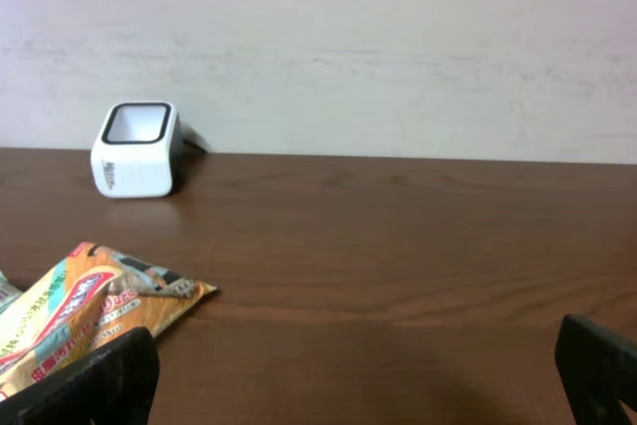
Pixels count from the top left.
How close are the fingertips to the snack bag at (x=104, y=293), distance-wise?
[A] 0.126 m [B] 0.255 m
[B] 0.255 m
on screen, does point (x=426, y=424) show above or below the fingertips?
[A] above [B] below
[B] below
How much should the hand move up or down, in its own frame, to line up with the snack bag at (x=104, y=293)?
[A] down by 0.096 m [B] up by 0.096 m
[A] down by 0.096 m
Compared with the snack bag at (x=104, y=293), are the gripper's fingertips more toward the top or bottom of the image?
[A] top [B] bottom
[B] bottom
